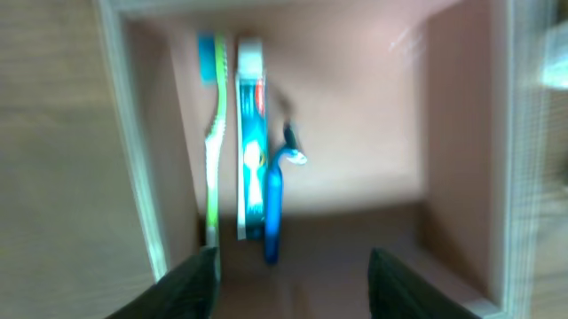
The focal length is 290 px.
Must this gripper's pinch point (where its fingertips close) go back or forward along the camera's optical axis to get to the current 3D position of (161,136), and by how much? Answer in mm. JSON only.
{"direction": "forward", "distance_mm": 73}

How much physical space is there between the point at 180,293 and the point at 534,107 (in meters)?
0.326

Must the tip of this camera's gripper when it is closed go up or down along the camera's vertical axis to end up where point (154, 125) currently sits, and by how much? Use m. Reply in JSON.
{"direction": "up", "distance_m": 0.053}

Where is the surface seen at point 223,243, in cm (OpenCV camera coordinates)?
(-5.2, 6.9, 23.9)

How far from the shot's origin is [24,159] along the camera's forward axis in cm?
21.2

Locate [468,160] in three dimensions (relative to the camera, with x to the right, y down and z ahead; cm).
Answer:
(13.5, 0.1, 21.2)

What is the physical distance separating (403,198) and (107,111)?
250 millimetres

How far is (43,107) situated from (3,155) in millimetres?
46

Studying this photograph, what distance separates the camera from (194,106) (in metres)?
0.219

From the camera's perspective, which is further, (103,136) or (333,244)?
(333,244)

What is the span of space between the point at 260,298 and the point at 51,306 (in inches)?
6.86

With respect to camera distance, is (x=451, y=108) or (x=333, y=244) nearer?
(x=451, y=108)

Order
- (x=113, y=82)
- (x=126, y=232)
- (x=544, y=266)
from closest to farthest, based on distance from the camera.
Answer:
(x=113, y=82)
(x=126, y=232)
(x=544, y=266)

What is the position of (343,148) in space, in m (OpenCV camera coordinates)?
(0.048, -0.009, 0.240)

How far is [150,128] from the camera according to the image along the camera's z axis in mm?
154

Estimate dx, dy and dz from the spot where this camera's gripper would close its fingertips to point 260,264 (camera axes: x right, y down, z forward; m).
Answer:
(-0.020, 0.056, 0.150)

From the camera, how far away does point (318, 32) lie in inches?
8.66

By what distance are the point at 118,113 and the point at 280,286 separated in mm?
181

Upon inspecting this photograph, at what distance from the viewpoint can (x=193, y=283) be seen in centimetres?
7.9

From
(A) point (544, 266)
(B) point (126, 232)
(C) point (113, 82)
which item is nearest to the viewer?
(C) point (113, 82)

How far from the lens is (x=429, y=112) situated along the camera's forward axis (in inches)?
9.52

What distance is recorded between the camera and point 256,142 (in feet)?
0.684

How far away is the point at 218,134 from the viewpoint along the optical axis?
0.733 ft

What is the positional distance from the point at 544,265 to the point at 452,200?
0.548 ft

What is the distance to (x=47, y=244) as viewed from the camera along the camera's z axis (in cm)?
22.4

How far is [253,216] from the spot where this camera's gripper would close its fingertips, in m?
0.140
